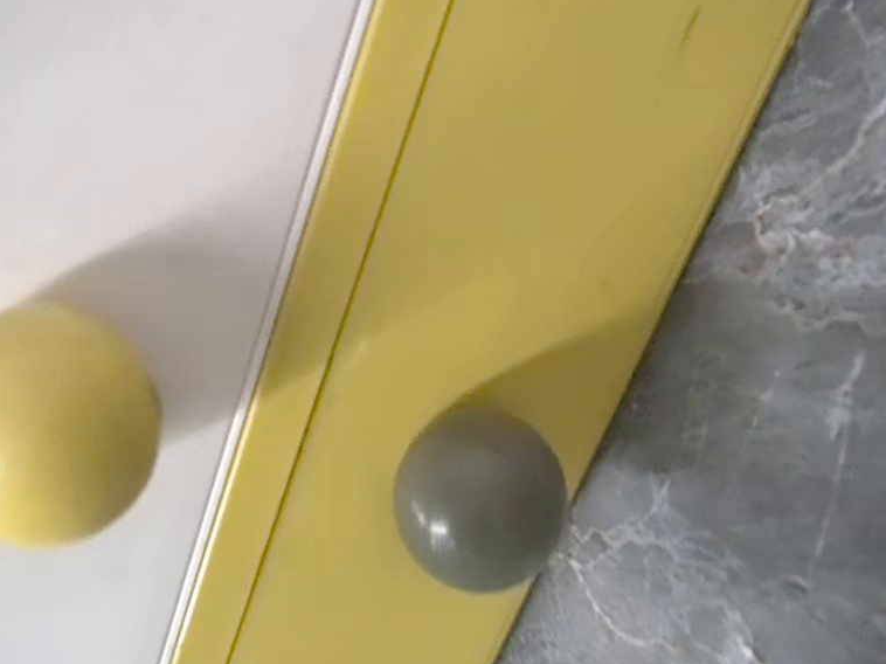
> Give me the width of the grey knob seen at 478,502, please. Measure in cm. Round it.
3 centimetres
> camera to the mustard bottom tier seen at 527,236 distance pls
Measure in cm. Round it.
13 centimetres
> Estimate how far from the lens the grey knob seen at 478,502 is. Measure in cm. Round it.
12 centimetres
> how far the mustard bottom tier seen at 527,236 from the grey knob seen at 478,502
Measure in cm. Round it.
4 centimetres
